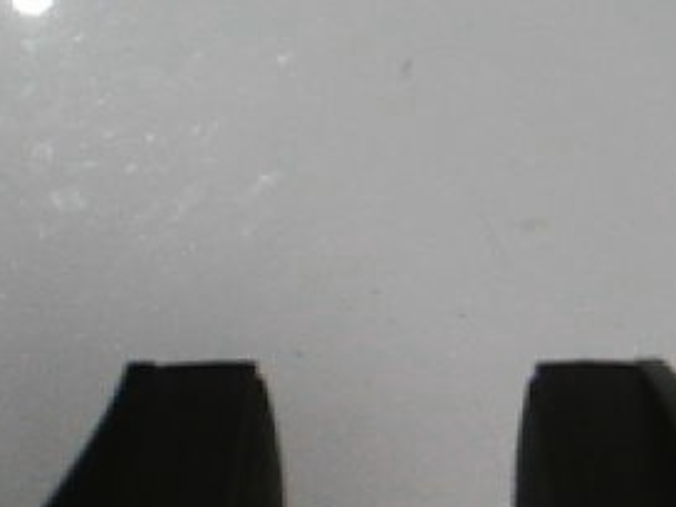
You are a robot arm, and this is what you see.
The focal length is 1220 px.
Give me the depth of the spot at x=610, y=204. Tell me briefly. From the lens, the spot at x=610, y=204 is about 0.365 m away.
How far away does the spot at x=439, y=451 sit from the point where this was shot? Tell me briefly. In this image, the depth of the spot at x=439, y=451 is roughly 0.337 m.
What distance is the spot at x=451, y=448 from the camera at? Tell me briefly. Along the camera's viewing axis, the spot at x=451, y=448 is 0.337 m out.
